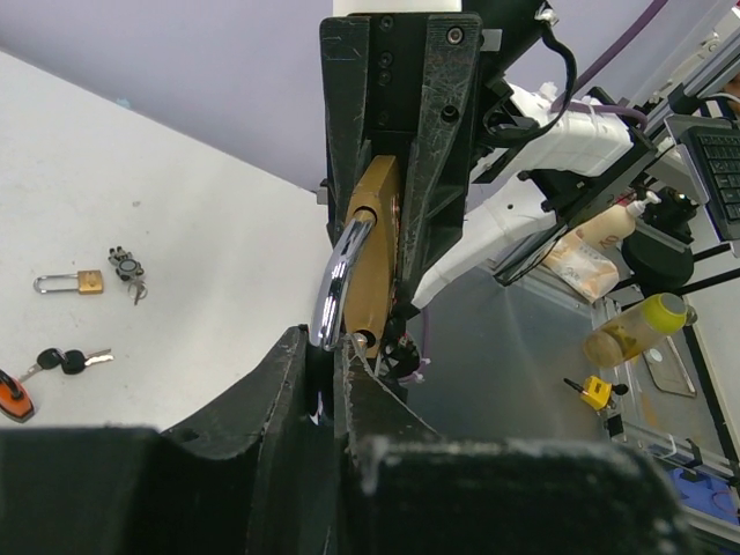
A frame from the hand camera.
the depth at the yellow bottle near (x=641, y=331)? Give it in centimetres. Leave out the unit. 87.7
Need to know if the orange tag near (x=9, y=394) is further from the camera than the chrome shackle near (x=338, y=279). yes
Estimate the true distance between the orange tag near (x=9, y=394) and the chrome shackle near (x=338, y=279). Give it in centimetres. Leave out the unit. 48.8
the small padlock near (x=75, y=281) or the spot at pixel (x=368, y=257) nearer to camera spot at pixel (x=368, y=257)
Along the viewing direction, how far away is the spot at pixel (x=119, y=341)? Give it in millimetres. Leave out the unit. 576
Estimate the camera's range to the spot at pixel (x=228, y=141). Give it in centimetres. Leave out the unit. 87.2
